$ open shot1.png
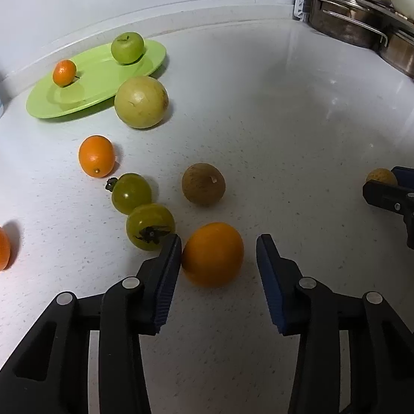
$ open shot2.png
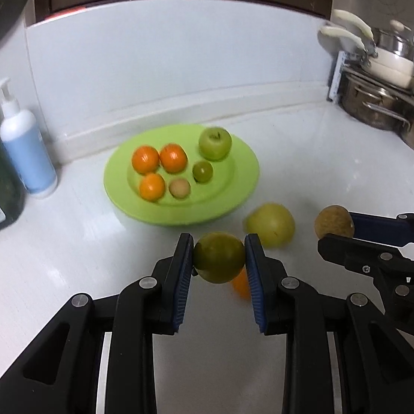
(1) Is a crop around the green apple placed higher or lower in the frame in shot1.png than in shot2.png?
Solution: higher
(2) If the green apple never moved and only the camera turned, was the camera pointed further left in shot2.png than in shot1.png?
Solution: yes
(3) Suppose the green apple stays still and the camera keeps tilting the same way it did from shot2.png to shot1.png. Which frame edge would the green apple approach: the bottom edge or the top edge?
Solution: the top edge
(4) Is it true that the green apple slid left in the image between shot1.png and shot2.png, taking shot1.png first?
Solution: no
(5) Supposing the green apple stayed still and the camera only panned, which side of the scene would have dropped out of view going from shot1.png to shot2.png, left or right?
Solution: right
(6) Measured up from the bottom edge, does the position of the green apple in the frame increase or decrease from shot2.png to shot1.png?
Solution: increase
